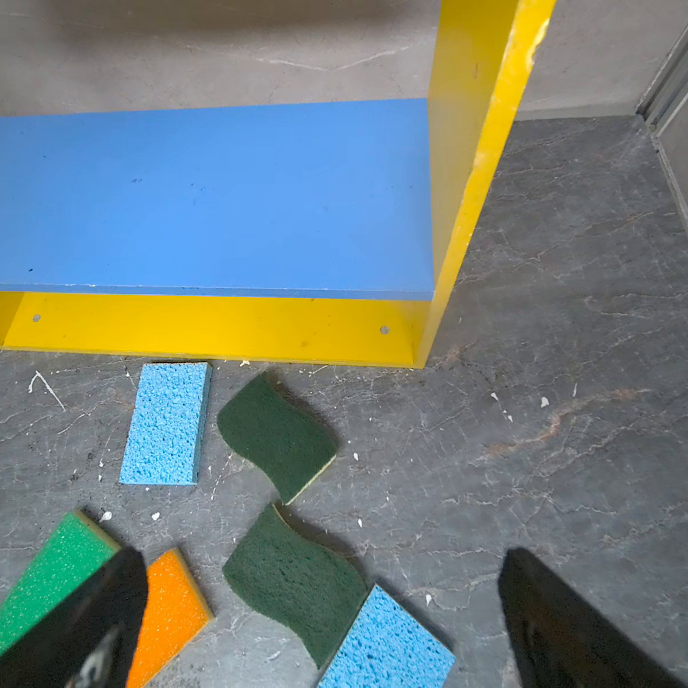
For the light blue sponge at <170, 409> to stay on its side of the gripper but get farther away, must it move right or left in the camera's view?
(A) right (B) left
(B) left
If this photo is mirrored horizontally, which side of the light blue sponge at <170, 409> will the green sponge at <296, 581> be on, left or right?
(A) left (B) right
(A) left
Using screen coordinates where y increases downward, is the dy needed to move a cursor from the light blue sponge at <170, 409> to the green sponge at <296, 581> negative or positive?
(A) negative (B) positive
(B) positive
